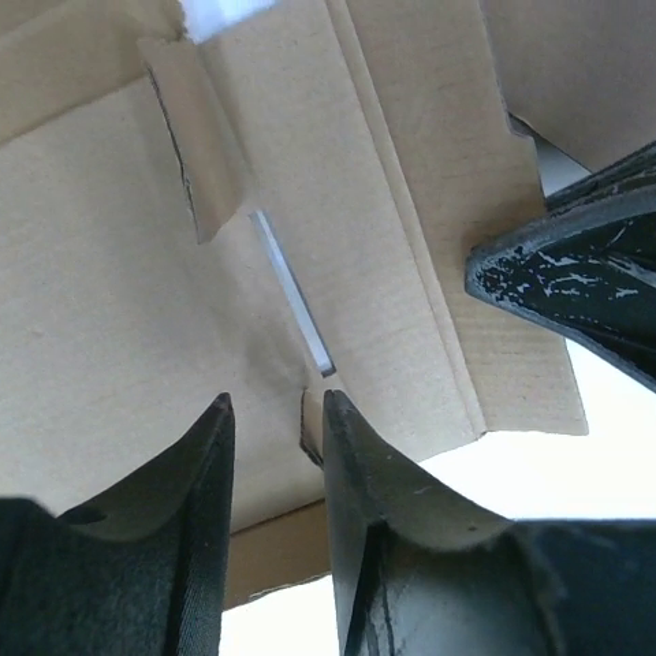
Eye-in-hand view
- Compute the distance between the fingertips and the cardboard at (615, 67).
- About 115 mm
